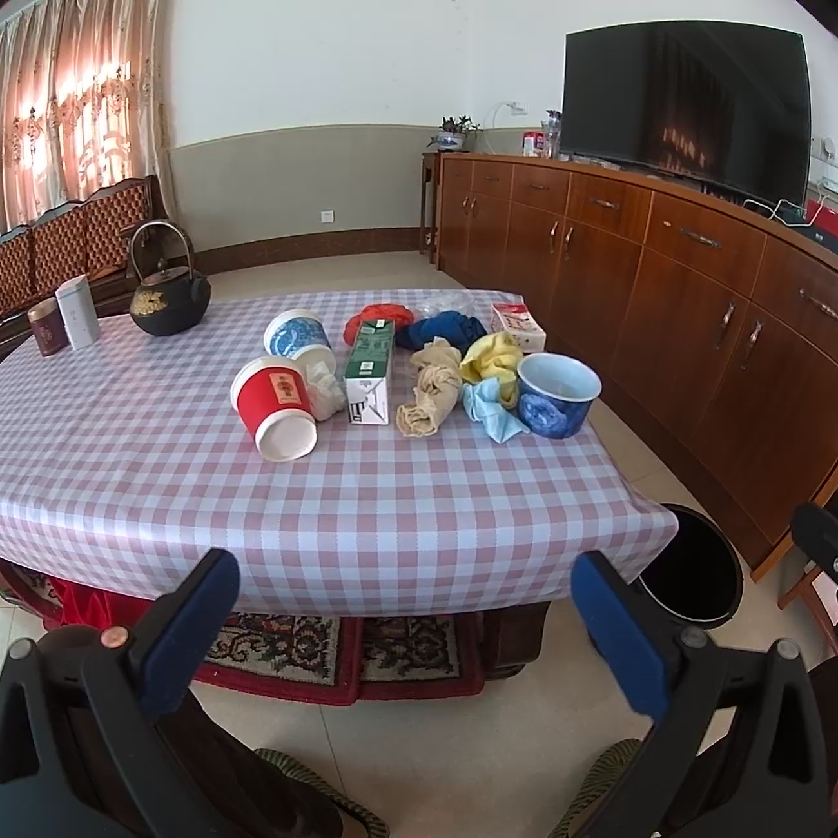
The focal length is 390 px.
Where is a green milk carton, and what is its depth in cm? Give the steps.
Pixel: (367, 374)
Opposite edges: (345, 370), (390, 373)
Span in the image = √((390 − 345)² + (373 − 370)²) = 45 px
Real span ≈ 4.1 cm
Distance from the camera = focal length × real span / span in the image = 390 × 4.1 / 45 = 35.5 cm
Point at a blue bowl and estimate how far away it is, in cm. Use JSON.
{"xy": [561, 376], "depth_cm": 38.7}
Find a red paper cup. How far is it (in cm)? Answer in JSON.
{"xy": [267, 391], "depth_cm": 32.0}
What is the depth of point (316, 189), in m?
2.274
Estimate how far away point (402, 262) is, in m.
2.496
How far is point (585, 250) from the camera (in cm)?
112.0
